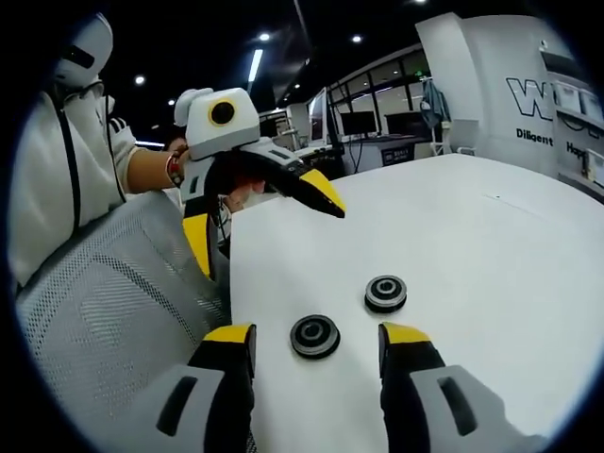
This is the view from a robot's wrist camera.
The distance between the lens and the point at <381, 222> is 1.1 ft.
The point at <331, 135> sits 2.5 ft from the camera.
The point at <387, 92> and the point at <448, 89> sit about 6.6 ft from each other.
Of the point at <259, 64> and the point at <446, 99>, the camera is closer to the point at <446, 99>.
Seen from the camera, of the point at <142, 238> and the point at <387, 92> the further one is the point at <387, 92>.
